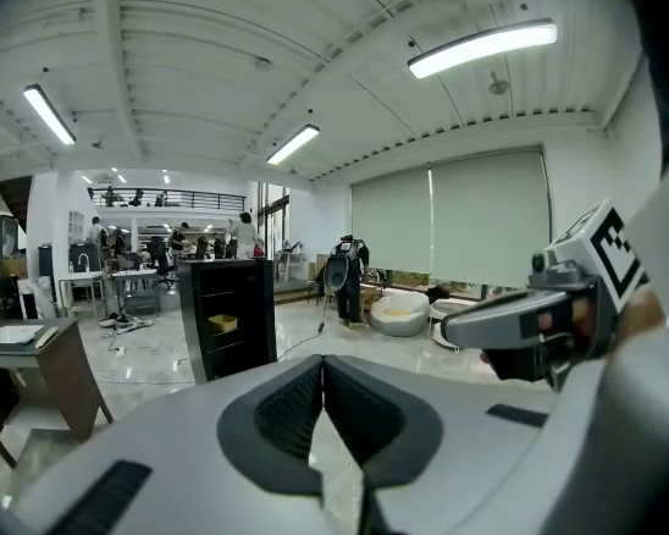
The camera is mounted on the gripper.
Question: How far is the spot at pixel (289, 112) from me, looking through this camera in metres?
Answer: 1.88

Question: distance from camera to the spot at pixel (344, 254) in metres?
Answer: 2.30

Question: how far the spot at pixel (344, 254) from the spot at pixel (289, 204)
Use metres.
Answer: 3.85

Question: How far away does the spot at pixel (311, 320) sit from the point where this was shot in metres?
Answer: 2.87

